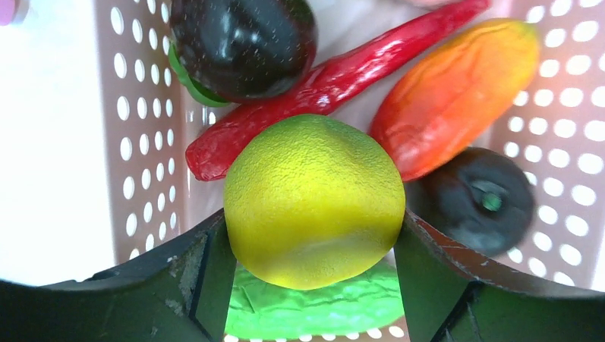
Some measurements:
3D dist the spot at pixel (185, 274) to the spot at pixel (30, 127): 161 mm.
the spot at pixel (51, 230) ↔ the spot at pixel (25, 61) distance: 95 mm.
the spot at pixel (25, 61) camera distance: 177 mm.
